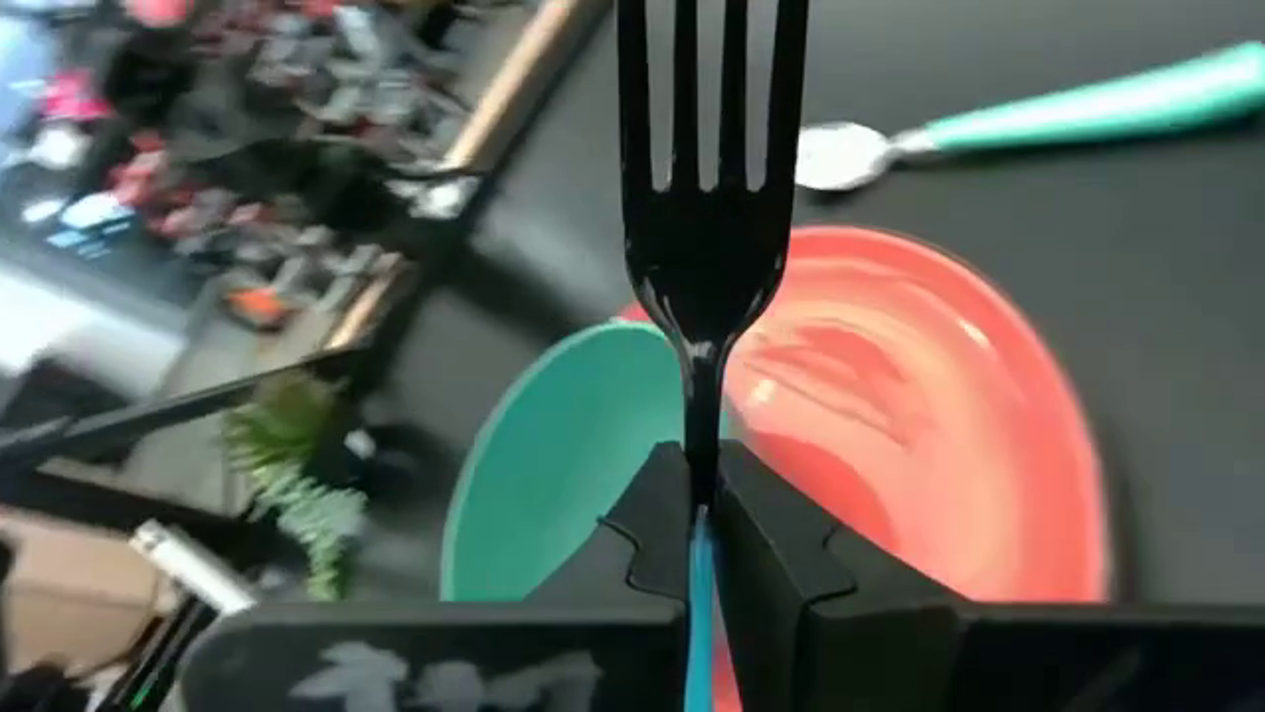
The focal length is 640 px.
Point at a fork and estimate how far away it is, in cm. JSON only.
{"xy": [704, 236], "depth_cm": 9.8}
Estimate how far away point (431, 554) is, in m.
0.44
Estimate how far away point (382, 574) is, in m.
0.47
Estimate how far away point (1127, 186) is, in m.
0.23
